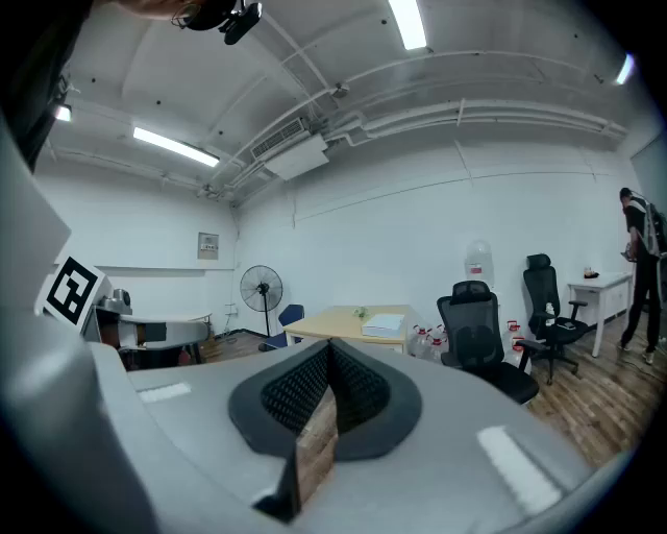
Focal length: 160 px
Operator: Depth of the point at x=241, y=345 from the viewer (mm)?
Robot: 2373 millimeters
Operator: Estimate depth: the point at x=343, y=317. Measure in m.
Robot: 1.472 meters
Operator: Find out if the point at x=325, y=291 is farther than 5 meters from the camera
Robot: No
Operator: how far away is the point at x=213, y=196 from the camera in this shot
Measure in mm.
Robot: 2663 millimeters
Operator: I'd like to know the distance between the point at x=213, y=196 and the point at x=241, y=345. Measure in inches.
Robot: 116.5 inches
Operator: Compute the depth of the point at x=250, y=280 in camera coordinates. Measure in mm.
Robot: 2336 millimeters
